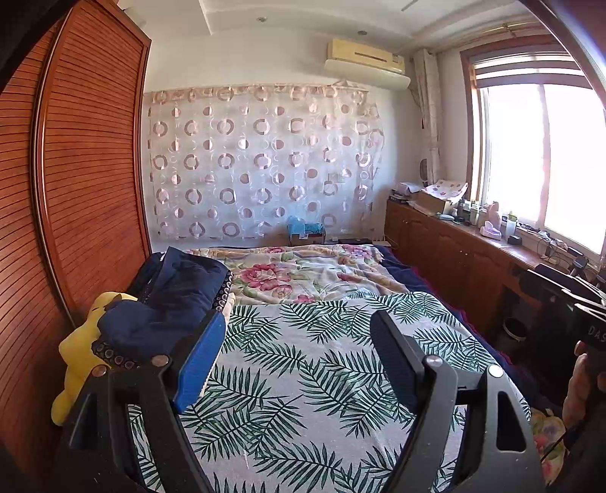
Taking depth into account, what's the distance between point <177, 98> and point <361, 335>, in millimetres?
Just about 2295 millimetres.

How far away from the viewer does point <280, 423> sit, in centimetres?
Close to 26.1 centimetres.

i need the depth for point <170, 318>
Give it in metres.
Roughly 0.319 metres.

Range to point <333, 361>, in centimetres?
Point <333, 361> sits about 37.1 centimetres away.

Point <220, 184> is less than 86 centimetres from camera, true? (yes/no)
no

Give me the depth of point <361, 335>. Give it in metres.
About 0.431 metres from the camera.

